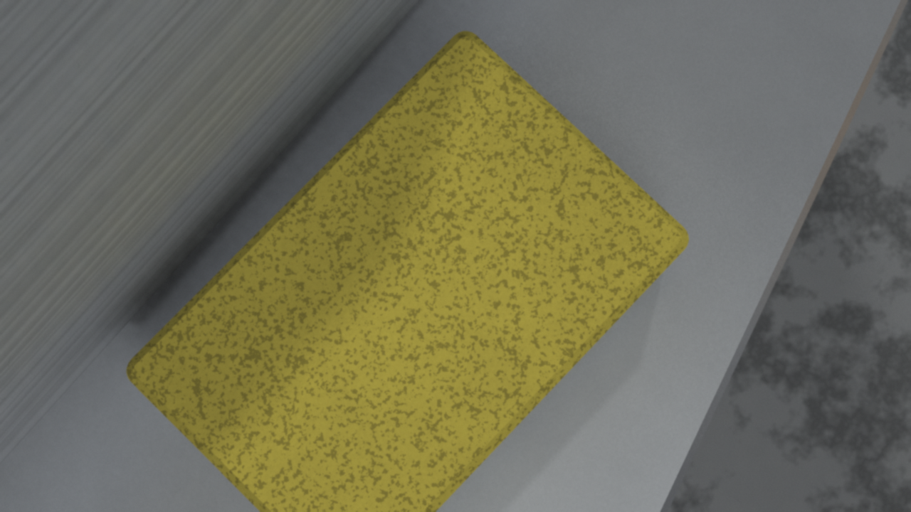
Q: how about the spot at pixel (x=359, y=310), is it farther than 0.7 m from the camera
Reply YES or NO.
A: NO
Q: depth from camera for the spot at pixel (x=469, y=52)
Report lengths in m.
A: 0.282 m
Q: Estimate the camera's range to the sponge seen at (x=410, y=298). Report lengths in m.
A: 0.274 m
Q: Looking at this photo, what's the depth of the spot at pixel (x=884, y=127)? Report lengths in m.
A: 0.980 m
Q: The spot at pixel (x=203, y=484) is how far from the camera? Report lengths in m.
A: 0.300 m
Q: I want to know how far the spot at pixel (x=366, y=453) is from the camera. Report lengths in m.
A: 0.269 m
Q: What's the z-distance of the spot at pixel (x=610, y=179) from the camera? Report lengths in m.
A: 0.278 m
